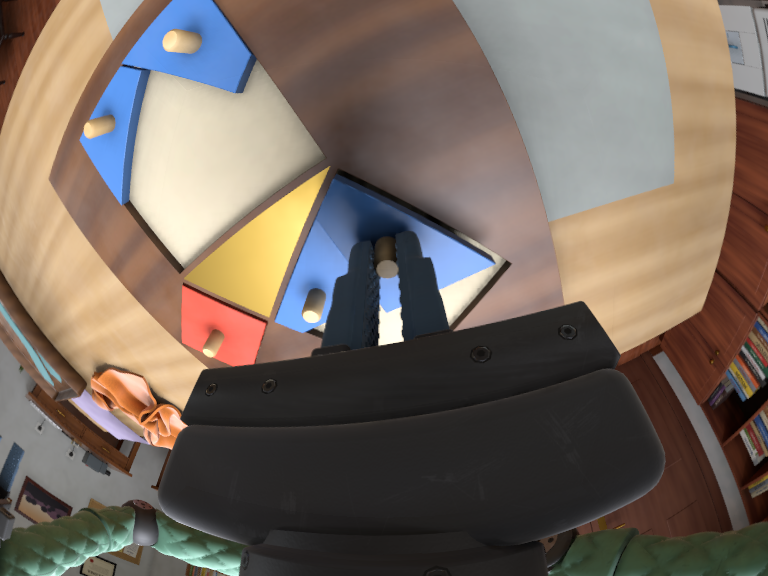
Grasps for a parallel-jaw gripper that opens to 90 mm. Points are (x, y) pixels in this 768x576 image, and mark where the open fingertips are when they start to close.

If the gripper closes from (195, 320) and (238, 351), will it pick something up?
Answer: Yes

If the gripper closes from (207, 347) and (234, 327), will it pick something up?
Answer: Yes

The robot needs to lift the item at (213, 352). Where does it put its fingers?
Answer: [[197, 337], [238, 334]]

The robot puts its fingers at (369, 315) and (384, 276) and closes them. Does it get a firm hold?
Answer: No

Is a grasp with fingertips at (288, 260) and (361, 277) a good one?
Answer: No

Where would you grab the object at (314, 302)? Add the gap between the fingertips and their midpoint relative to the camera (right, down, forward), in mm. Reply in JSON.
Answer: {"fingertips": [[288, 285], [345, 307]], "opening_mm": 42, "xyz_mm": [-45, 6, 194]}

